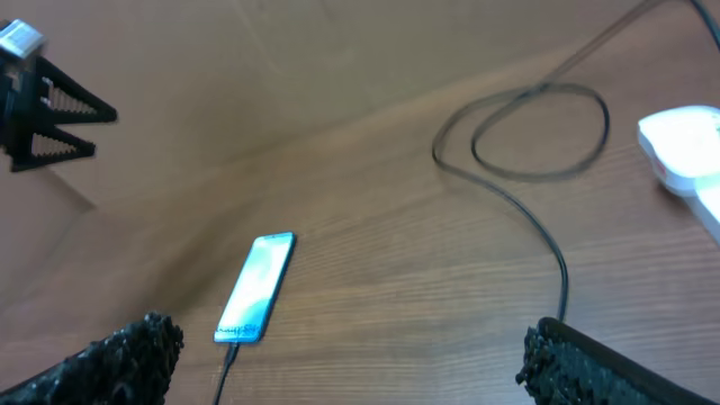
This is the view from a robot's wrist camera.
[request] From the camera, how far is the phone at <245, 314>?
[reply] About 45.3 centimeters
